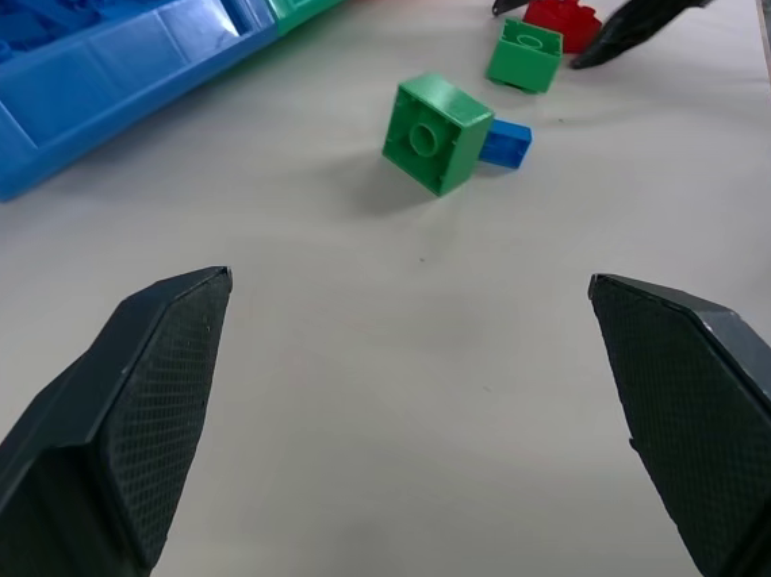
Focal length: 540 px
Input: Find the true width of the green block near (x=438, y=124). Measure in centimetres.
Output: 3.8 cm
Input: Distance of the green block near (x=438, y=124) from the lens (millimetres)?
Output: 196 mm
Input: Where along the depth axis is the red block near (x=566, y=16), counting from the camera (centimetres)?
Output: 30.5 cm
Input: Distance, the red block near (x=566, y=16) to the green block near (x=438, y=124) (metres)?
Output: 0.165 m
